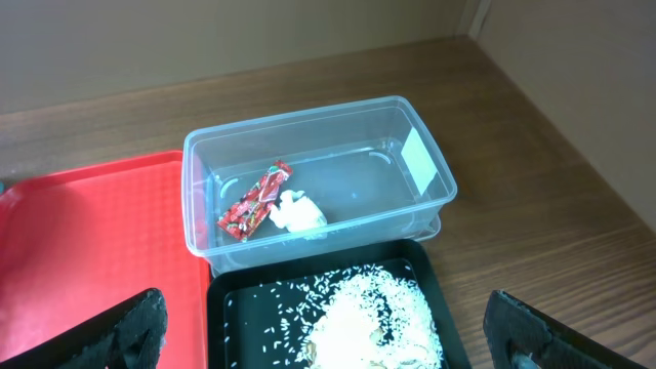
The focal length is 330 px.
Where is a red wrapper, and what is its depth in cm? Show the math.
Position in the image: (247, 213)
Endpoints: (229, 233), (287, 165)
Apparent span = sqrt((287 - 229)^2 + (233 - 165)^2) = 89 px
Real span: about 13.0 cm
Depth = focal length * real span / apparent span = 330 * 13.0 / 89 = 48.2 cm
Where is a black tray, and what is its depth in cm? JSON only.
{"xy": [240, 321], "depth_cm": 39.9}
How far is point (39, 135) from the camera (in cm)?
57.4
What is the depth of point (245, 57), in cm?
65.1
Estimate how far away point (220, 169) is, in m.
0.505
